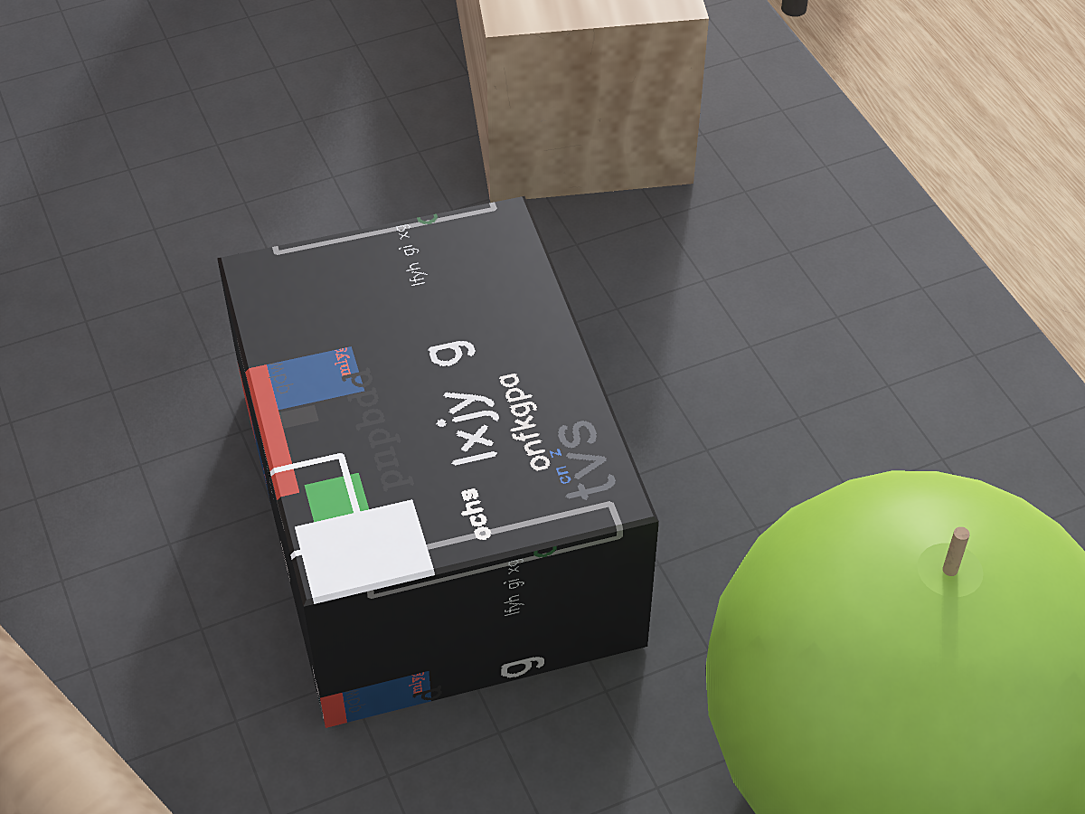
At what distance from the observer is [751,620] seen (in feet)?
0.98

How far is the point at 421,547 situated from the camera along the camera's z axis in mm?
320

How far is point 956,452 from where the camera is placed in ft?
1.28

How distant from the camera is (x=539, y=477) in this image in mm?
330

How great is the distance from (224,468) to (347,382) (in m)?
0.06

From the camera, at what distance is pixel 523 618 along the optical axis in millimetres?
337

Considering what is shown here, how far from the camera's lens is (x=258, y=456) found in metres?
0.39

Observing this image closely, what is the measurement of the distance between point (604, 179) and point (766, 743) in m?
0.18

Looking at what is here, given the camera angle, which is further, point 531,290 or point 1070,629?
point 531,290

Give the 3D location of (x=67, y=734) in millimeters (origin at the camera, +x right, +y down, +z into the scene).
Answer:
(-85, 59, 319)

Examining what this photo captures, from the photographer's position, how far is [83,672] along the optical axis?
0.35 m

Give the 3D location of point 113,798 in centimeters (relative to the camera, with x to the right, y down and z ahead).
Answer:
(-7.5, 6.8, 31.0)

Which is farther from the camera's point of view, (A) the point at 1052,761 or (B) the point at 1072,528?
(B) the point at 1072,528

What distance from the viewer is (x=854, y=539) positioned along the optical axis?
29.6 centimetres

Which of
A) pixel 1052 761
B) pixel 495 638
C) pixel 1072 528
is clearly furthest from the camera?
pixel 1072 528

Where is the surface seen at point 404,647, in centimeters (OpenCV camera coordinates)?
(-2.6, 4.5, 33.2)

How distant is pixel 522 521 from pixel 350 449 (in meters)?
0.04

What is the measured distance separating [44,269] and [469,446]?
144 millimetres

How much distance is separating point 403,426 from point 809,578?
8.6 cm

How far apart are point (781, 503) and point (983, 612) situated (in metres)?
0.10

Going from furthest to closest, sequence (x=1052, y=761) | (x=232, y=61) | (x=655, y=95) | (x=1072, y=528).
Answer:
(x=232, y=61) > (x=655, y=95) > (x=1072, y=528) > (x=1052, y=761)

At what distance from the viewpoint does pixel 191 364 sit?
406 mm
